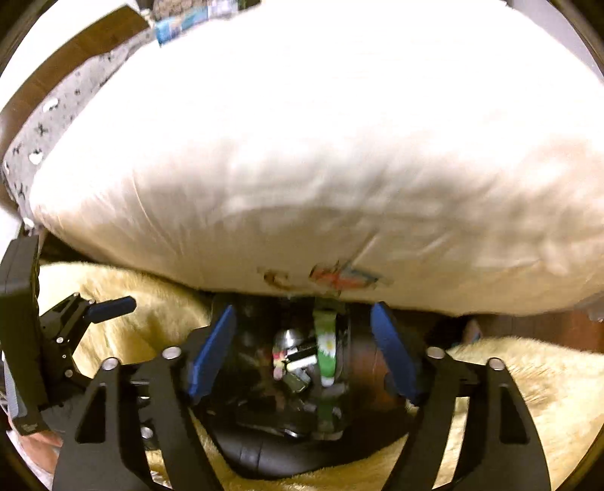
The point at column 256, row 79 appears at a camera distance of 7.2 cm.
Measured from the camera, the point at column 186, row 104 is 8.2 cm away.
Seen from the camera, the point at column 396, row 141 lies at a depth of 6.7 cm.
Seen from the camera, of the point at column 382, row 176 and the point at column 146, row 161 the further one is the point at column 146, row 161.
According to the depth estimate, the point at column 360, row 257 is 12.0 cm from the camera.
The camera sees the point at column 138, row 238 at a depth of 15.5 cm.
